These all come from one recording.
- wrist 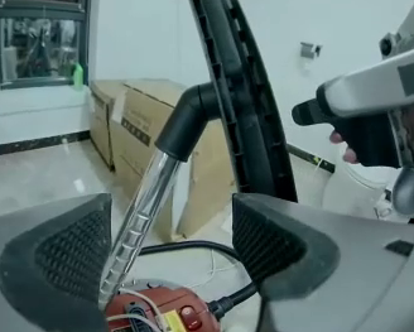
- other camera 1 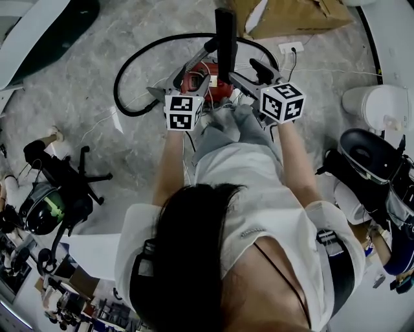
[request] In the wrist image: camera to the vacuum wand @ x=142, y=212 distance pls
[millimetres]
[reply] 189 millimeters
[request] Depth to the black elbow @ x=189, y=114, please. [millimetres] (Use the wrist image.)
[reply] 165 millimeters
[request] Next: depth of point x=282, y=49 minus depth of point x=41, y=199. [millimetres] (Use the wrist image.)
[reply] 726 millimeters
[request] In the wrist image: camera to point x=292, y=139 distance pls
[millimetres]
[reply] 1927 millimeters
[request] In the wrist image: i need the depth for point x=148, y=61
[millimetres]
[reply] 1417 millimeters
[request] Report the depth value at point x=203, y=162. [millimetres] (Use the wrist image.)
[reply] 740 millimeters
